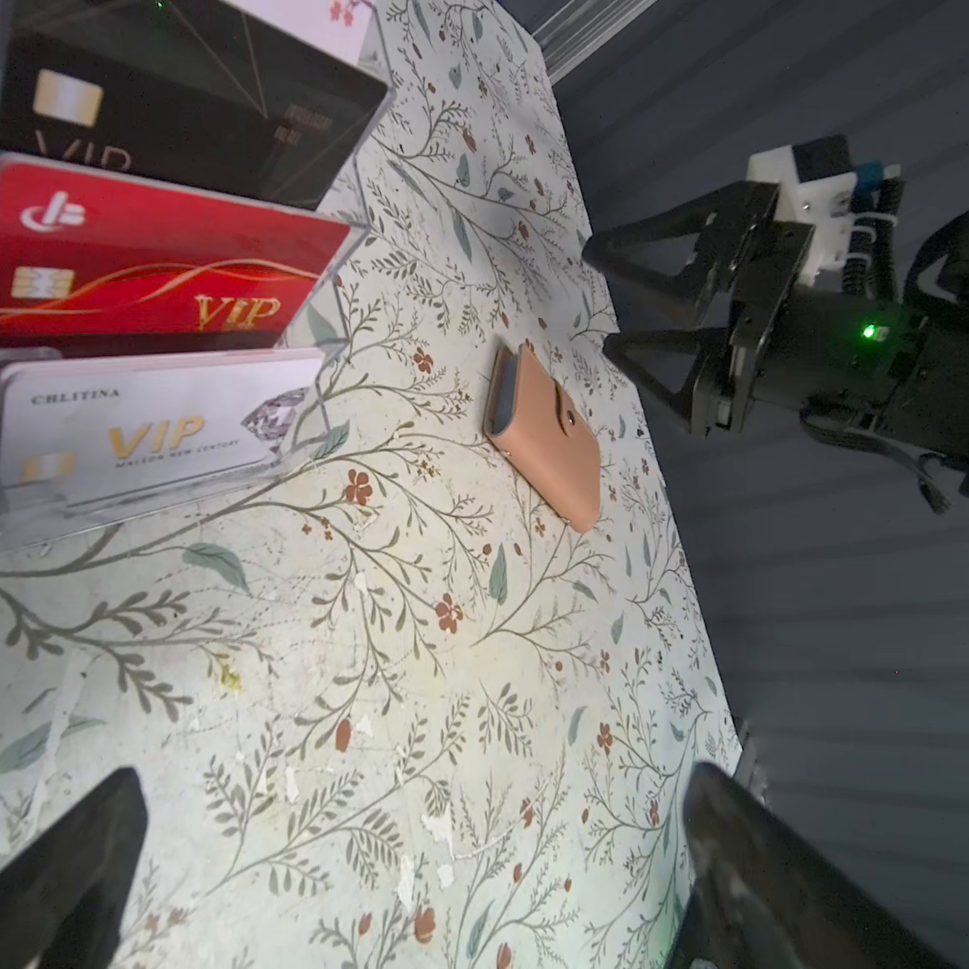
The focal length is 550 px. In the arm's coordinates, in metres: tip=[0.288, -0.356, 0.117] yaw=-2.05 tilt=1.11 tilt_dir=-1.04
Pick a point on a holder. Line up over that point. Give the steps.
Holder: pixel (547, 437)
Where the gripper would land: (153, 774)
Offset right in the picture ≈ 0.201 m
Offset up in the picture ≈ 0.166 m
Picture right, in the arm's axes = (cos(yaw), sin(yaw)) = (cos(-2.05), sin(-2.05)) = (-0.461, -0.887)
Picture up, in the arm's axes = (-sin(yaw), cos(yaw)) = (0.887, -0.461)
Move = offset right × picture right + offset up × picture up = 0.201 × (-0.461, -0.887) + 0.166 × (0.887, -0.461) = (0.055, -0.255) m
New position = tip + move = (0.288, -0.356) + (0.055, -0.255) = (0.343, -0.611) m
Distance to move = √(0.055² + (-0.255)²) = 0.261 m
Lined up already (within 0.02 m)? 0.261 ≥ 0.02, so no
